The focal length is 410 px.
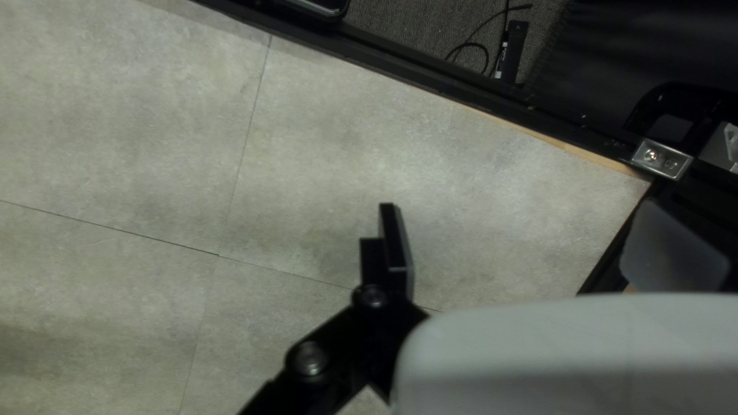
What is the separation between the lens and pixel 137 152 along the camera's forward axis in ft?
0.926

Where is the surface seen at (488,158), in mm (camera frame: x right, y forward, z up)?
(89, 301, 38)

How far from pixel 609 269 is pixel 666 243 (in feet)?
0.775

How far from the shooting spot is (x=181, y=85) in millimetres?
266

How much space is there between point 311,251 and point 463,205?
12.2cm

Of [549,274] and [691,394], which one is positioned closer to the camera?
[691,394]

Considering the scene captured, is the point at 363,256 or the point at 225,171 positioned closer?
the point at 363,256

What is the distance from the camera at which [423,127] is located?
289mm

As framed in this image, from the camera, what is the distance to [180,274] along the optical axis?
0.326 metres

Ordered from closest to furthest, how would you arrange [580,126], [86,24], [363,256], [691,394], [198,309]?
1. [691,394]
2. [363,256]
3. [86,24]
4. [580,126]
5. [198,309]

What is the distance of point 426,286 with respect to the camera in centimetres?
34.7

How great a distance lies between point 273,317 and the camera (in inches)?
13.78

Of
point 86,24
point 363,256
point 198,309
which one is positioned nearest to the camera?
point 363,256

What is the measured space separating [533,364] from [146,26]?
0.278m

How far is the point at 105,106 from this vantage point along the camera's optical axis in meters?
0.268

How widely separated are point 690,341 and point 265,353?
344mm

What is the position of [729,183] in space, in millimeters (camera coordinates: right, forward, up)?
(241, 274, 18)

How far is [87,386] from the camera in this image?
0.368m

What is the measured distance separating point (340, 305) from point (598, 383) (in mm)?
294

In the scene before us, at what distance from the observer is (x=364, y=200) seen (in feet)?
1.014

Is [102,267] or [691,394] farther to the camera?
[102,267]

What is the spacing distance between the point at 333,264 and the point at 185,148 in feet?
0.452

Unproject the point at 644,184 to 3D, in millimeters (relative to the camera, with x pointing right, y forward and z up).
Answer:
(214, 319, 20)
